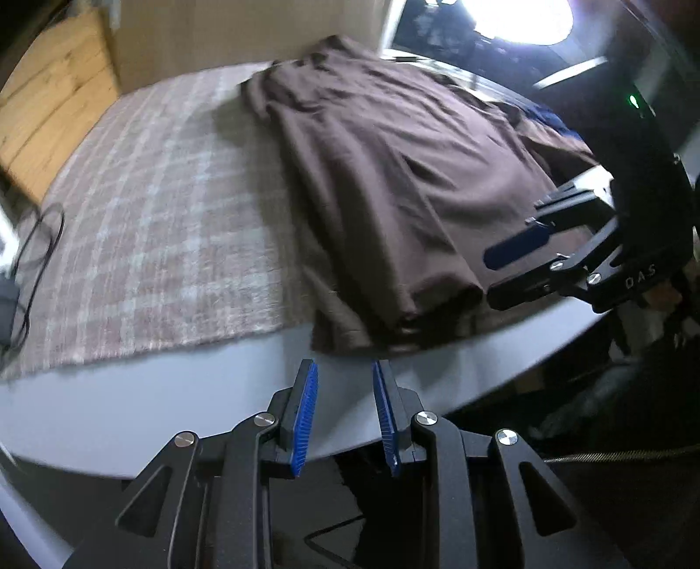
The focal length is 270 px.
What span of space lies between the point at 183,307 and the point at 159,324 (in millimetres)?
22

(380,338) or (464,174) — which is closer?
(380,338)

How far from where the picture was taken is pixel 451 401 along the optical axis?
6.82 inches

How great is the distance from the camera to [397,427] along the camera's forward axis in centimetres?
7.4

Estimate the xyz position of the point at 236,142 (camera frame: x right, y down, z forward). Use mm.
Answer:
(-116, -158, 234)

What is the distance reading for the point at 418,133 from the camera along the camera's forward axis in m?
0.273

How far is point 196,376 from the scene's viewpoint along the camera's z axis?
0.144 meters

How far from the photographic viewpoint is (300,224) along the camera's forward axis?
0.655 ft

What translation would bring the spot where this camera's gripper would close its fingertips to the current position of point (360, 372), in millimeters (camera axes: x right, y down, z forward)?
(9, 16, 40)

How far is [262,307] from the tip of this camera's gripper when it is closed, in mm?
70

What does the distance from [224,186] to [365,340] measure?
173mm

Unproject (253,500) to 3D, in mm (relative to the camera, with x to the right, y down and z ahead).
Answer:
(-21, 47, 45)

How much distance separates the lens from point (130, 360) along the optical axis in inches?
5.29

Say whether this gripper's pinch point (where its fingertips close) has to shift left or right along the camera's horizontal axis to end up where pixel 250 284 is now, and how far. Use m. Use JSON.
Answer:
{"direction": "left", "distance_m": 0.064}

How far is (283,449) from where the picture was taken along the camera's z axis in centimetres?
6.8

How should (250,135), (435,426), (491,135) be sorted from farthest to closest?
1. (491,135)
2. (250,135)
3. (435,426)

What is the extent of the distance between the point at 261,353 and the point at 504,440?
0.457 feet

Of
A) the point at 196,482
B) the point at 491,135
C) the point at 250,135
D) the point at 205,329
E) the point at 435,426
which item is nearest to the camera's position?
the point at 196,482

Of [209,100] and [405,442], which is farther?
[209,100]

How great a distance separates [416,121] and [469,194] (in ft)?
0.447

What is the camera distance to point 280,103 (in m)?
0.259

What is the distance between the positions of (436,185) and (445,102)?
0.859 feet

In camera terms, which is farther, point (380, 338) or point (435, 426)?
point (380, 338)

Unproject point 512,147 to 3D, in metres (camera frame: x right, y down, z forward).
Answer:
(0.279, -0.247, 0.342)

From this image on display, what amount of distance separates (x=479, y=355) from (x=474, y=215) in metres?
0.135

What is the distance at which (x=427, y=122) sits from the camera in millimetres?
296

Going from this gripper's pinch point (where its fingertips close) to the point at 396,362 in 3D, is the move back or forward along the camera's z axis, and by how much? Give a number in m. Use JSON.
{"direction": "forward", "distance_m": 0.047}
